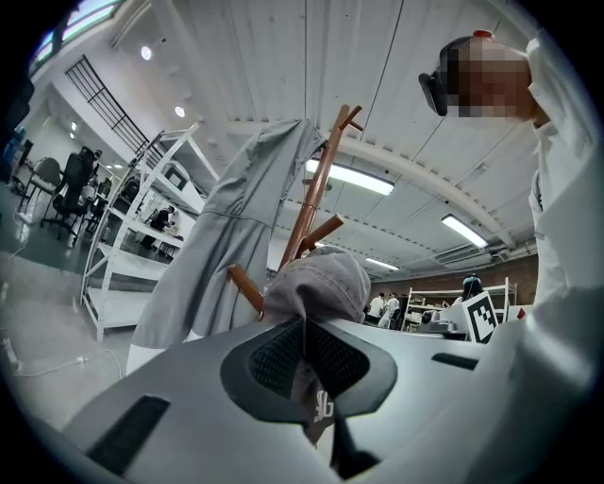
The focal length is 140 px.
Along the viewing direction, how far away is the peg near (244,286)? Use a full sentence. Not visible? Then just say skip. The photo places the peg near (244,286) at a depth of 20 cm.
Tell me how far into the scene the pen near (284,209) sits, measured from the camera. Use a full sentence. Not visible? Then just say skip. skip
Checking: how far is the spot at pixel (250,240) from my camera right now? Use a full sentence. The distance from the camera to the spot at pixel (250,240) is 22 cm.
